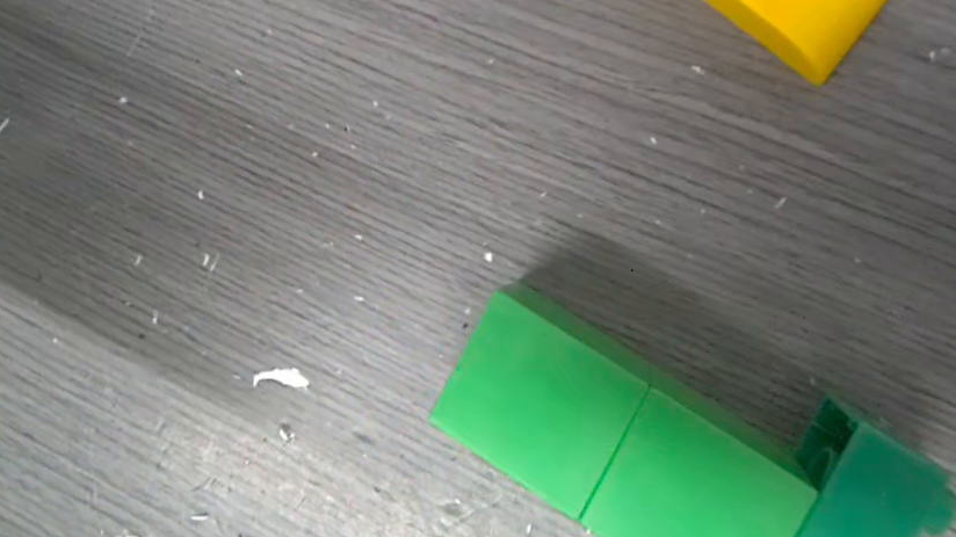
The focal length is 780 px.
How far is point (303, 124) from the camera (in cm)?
21.2
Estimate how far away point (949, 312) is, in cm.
17.8
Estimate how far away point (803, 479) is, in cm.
15.7
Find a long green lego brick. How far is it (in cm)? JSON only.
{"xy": [542, 394], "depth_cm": 16.4}
